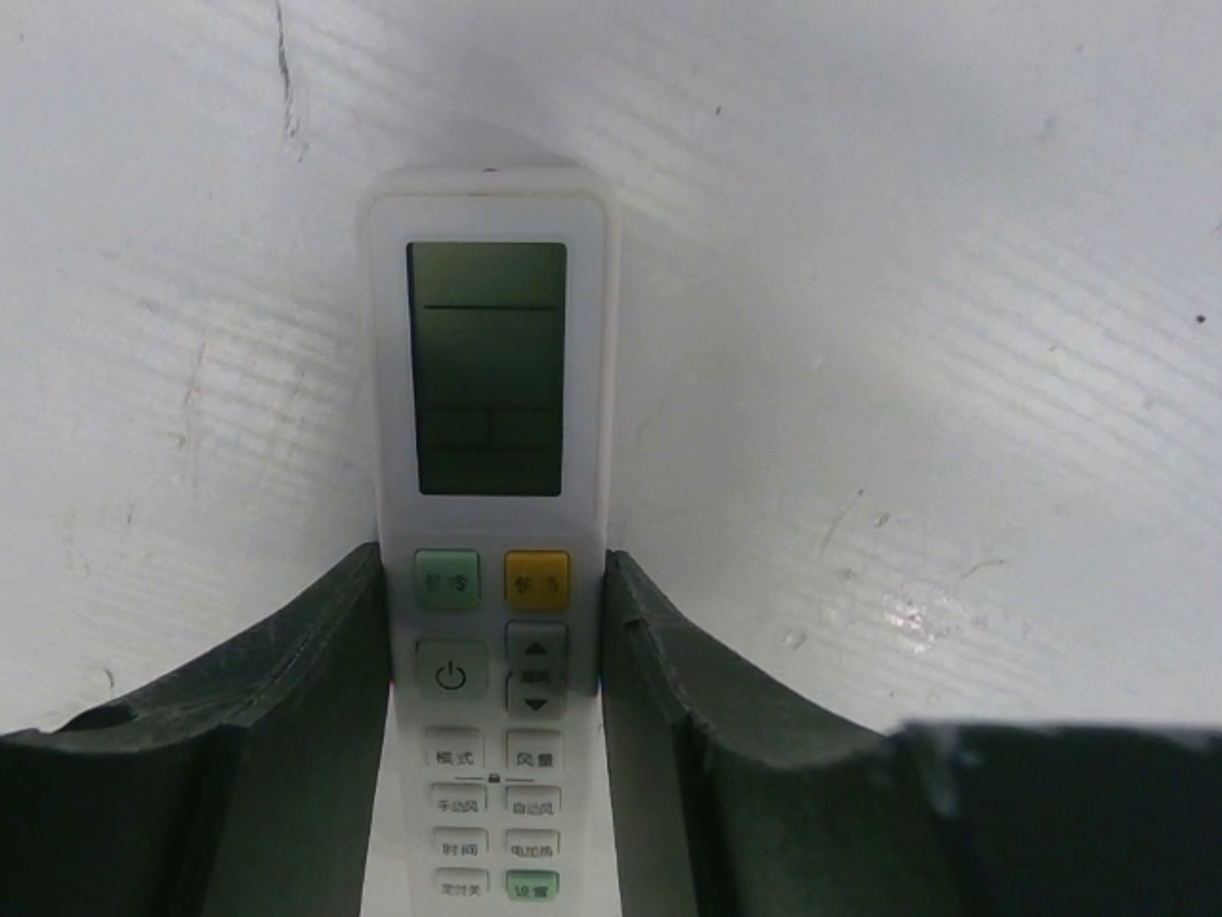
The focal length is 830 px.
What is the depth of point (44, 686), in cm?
16.0
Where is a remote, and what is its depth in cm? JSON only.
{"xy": [487, 243], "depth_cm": 10.5}
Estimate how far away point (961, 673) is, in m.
0.166
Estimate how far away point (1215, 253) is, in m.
0.132
